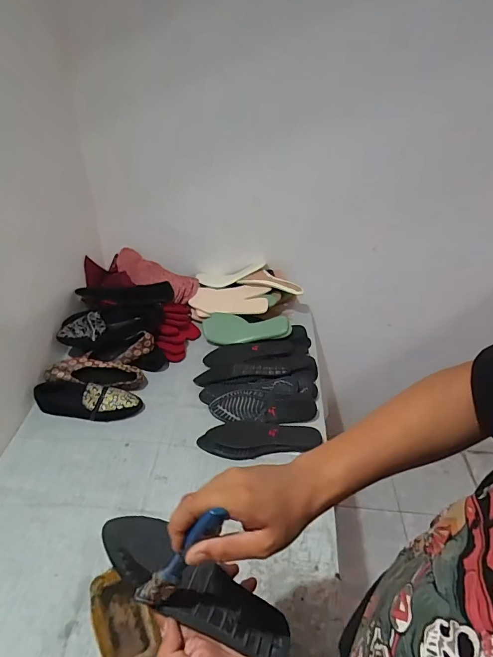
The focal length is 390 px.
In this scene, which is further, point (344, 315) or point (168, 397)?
point (344, 315)

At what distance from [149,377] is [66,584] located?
47.5cm

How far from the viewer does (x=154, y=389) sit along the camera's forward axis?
38.48 inches

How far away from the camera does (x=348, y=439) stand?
39.8cm

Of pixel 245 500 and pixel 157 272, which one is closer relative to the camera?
pixel 245 500

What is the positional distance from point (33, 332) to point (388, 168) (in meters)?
0.925

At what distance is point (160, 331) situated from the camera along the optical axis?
42.21 inches

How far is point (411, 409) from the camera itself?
0.411 metres

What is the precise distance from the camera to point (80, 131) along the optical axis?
1.025 m

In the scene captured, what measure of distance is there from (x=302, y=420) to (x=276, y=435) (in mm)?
89

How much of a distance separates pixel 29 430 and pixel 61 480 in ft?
0.573

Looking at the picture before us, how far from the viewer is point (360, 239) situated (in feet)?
3.846

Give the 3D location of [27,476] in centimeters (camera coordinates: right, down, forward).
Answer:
(-44.6, 30.0, 78.6)

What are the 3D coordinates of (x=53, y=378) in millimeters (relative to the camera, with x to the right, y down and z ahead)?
(-473, 122, 946)

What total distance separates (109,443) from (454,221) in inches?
44.78

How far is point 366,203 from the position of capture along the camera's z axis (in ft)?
3.400

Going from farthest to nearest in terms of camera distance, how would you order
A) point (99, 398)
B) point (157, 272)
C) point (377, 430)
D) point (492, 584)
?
point (157, 272)
point (99, 398)
point (377, 430)
point (492, 584)

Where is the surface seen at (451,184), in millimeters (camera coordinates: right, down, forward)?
(548, -383, 1031)

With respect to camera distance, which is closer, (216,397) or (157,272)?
(216,397)

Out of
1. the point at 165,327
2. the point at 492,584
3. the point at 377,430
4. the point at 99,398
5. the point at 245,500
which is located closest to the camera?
the point at 492,584

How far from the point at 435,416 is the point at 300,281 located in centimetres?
97.5

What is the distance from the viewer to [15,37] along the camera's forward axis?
923 millimetres

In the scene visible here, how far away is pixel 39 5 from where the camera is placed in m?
0.858
